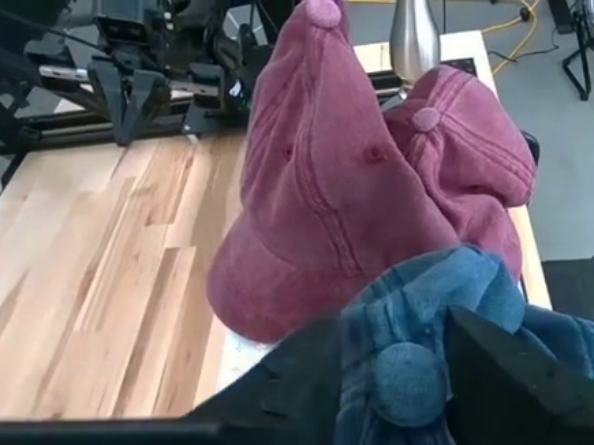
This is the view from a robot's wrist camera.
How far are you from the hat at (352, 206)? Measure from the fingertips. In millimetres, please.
Approximately 114 mm
